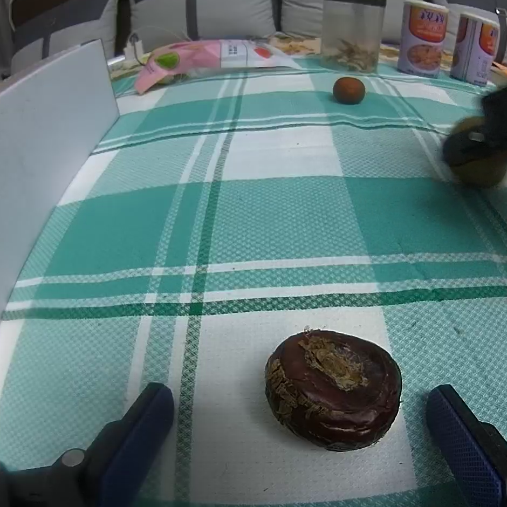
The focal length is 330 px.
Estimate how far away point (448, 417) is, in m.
0.091
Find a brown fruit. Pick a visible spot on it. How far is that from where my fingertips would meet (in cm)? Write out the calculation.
Where the fingertips would meet: pixel (296, 384), depth: about 13.1 cm
Brown fruit: pixel (333, 391), depth: about 9.5 cm
Ahead = object depth - fingertip depth = 9.5 - 13.1 = -3.6 cm
Right of the fingertips: about 1.1 cm
Down from the fingertips: about -0.7 cm
Distance = sqrt(ahead^2 + right^2 + down^2) = sqrt((-3.6)^2 + 1.1^2 + (-0.7)^2) = 3.8 cm
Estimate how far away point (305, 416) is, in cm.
9.2
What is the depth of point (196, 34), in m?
0.860
